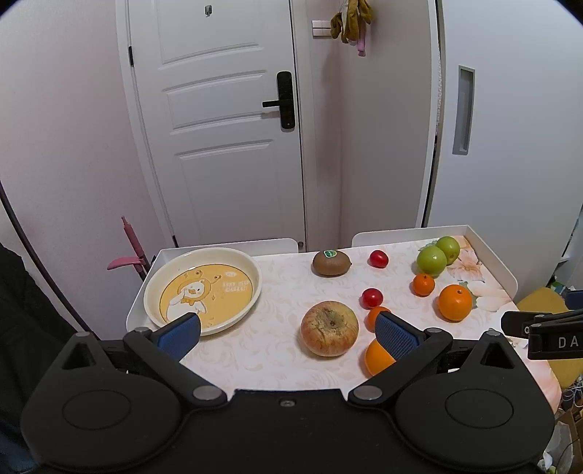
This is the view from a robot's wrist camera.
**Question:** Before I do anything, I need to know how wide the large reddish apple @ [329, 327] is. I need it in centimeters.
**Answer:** 6.8

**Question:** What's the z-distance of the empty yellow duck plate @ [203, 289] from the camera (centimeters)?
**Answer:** 44.0

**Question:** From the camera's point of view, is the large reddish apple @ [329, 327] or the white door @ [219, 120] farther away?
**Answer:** white door

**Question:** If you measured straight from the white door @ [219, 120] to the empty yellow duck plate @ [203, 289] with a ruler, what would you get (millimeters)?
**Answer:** 952

